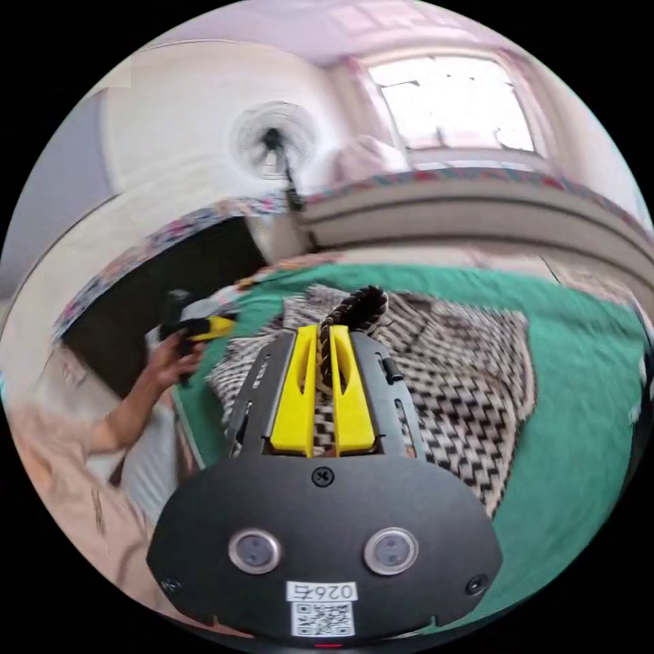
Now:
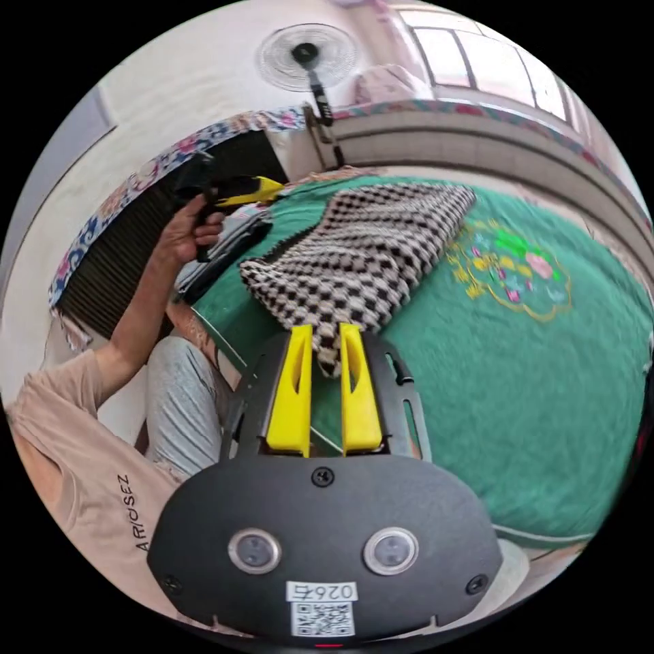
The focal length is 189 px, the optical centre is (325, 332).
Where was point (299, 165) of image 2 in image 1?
[279, 247]
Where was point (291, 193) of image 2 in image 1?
[261, 281]
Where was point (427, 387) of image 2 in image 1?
hidden
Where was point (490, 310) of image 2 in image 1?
hidden
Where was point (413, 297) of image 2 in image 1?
hidden
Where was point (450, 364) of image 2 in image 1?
hidden
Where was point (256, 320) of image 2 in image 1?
[194, 405]
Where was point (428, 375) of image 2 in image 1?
hidden
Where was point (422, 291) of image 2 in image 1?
hidden
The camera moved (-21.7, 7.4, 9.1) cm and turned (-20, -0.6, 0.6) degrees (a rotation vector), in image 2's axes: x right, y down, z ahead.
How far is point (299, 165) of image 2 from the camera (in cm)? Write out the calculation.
Match in image 1: (279, 247)
Lens distortion: too large to triangulate
Depth: about 125.7 cm
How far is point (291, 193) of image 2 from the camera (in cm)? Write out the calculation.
Match in image 1: (261, 281)
Lens distortion: too large to triangulate
Depth: about 90.2 cm
